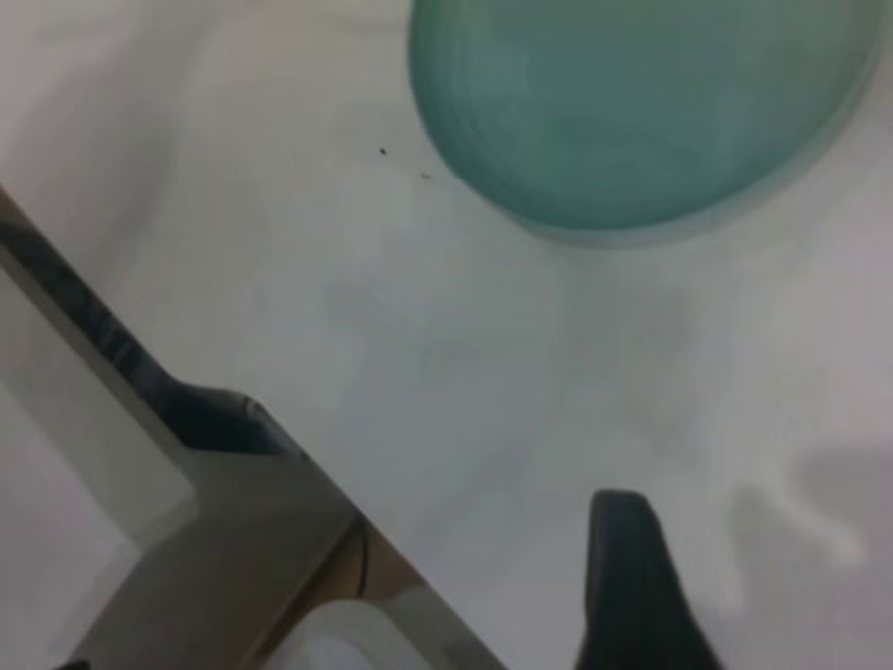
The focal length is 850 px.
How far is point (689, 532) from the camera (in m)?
0.331
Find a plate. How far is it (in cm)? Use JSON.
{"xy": [642, 113], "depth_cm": 36.8}
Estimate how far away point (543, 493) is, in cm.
35.7
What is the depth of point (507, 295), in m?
0.382
